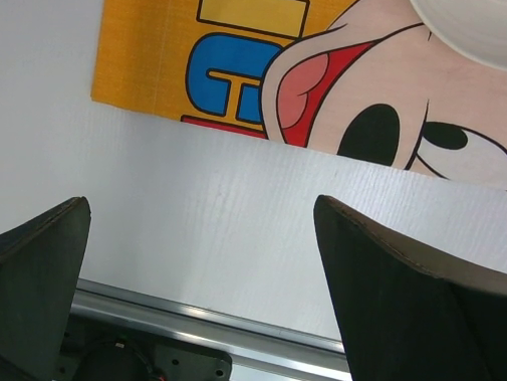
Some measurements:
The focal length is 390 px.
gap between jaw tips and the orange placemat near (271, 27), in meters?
roughly 0.169 meters
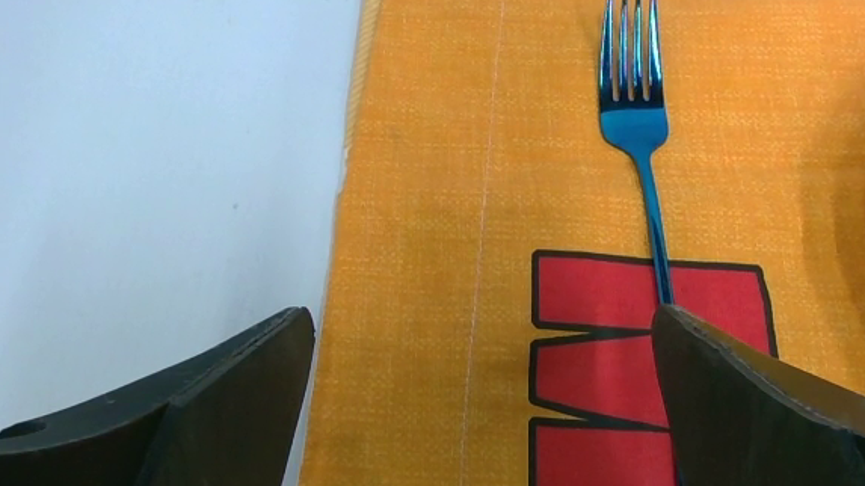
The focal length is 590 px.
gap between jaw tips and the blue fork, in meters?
roughly 0.104 meters
